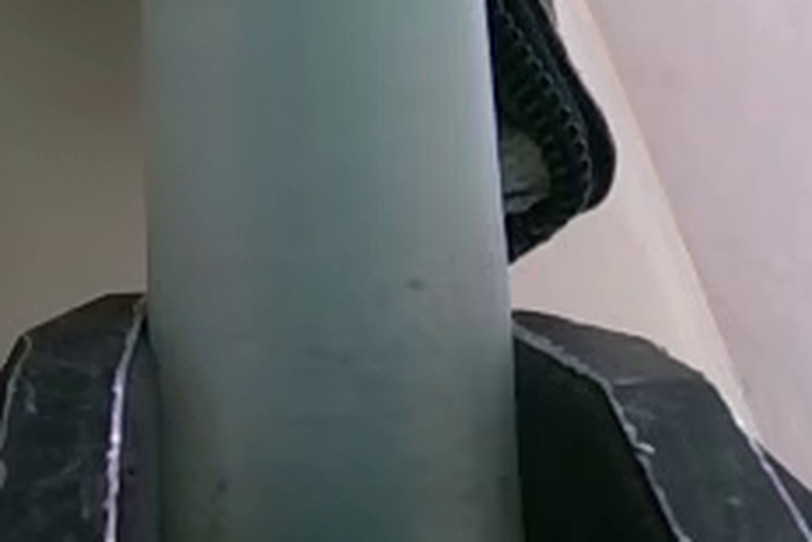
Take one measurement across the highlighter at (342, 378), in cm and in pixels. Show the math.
Actual span ≈ 2.1 cm
Endpoints: (158, 384), (511, 374)
Span in the image = √((511 - 158)² + (384 - 374)²) = 353 px
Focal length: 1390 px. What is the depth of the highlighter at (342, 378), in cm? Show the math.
Depth = focal length · actual span / span in the image = 1390 · 2.1 / 353 = 8.3 cm
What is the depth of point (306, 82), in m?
0.087
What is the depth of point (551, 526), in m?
0.079
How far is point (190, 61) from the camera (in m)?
0.089
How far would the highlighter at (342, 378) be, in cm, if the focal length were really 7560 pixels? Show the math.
Depth = focal length · actual span / span in the image = 7560 · 2.1 / 353 = 45.0 cm
